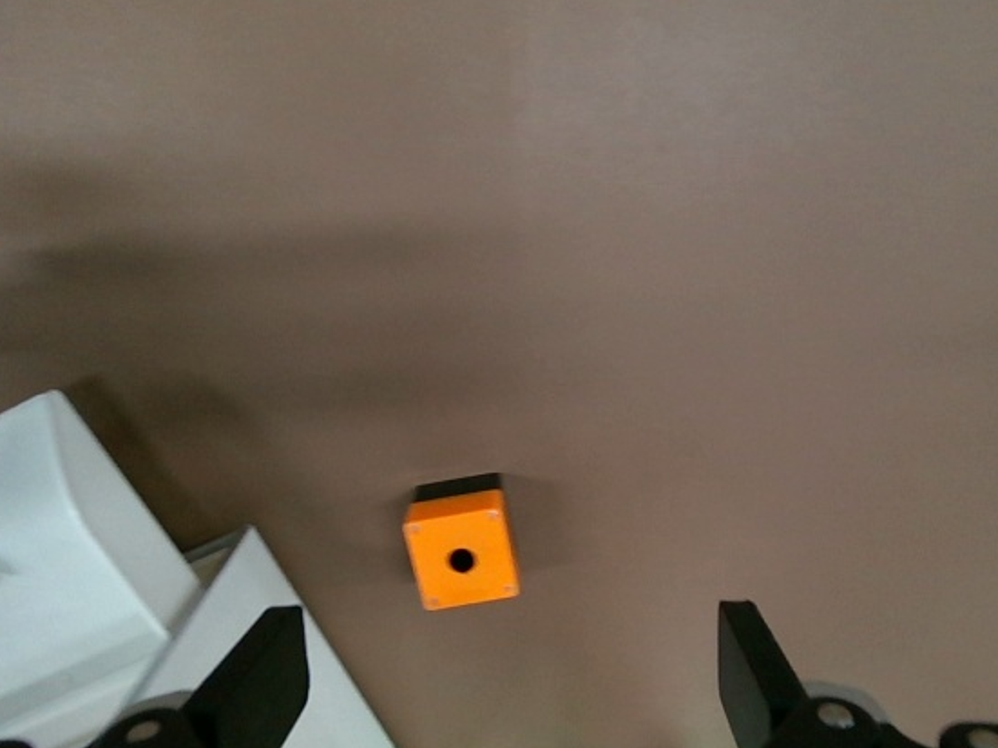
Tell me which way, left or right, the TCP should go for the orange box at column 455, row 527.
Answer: The orange box at column 455, row 527? left.
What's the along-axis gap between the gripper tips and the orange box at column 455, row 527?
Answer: 35.0 centimetres along the approach axis.
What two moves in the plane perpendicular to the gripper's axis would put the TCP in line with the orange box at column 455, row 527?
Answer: You'd move 6.3 centimetres to the left and 10.7 centimetres down.
